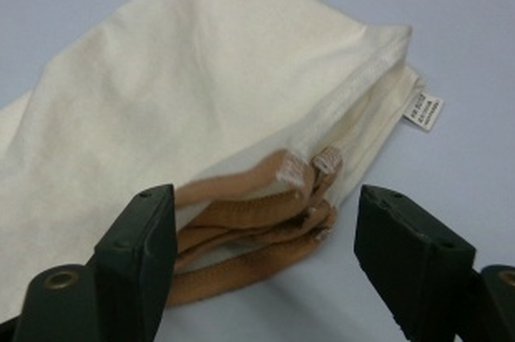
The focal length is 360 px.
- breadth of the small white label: 0.5 inches
